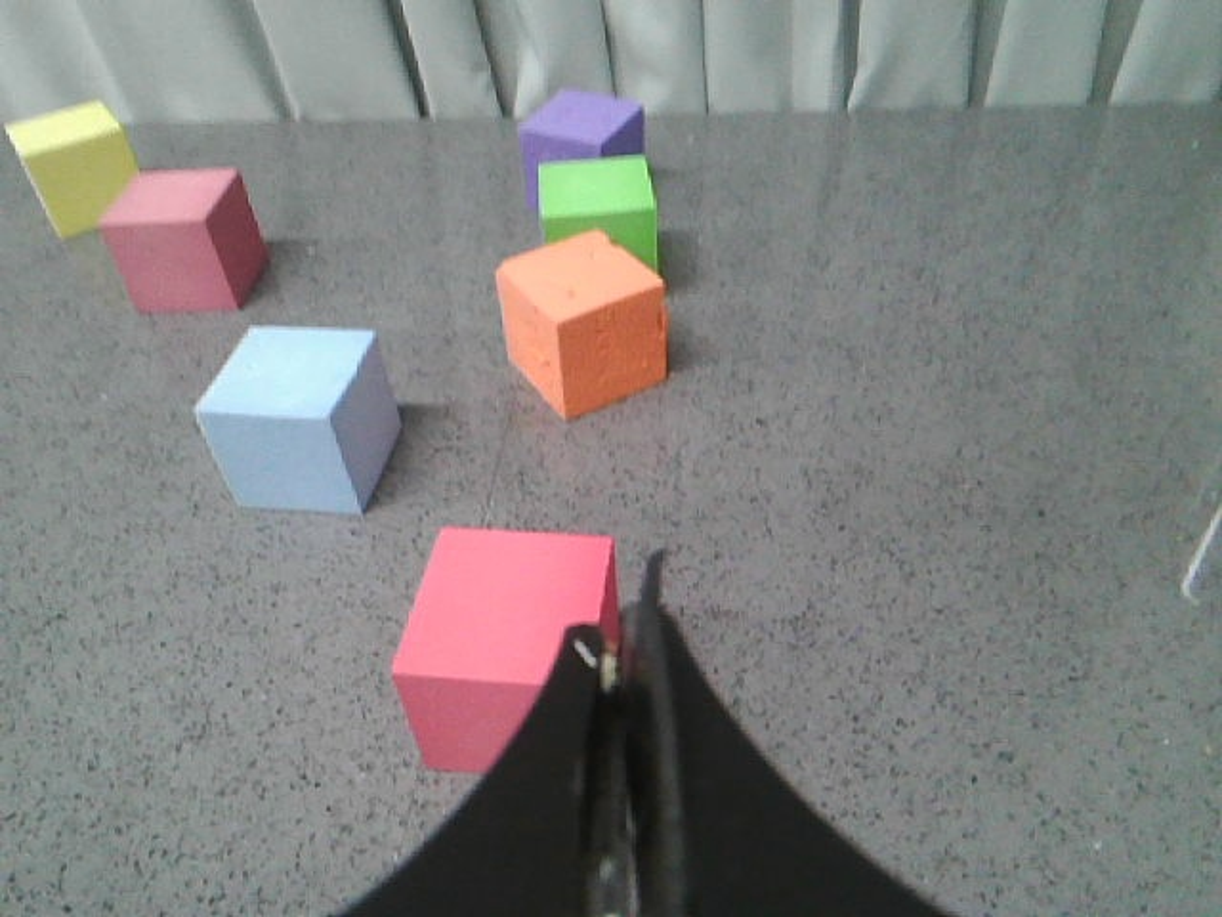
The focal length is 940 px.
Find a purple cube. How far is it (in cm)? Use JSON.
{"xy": [579, 125], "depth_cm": 57.3}
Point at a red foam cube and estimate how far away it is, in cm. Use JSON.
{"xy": [180, 230], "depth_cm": 51.2}
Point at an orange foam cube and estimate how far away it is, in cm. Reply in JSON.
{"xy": [583, 306], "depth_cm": 42.7}
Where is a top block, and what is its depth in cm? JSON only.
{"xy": [73, 151], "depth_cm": 59.8}
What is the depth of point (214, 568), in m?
0.40
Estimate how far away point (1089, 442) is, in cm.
42.9
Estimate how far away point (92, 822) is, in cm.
32.2
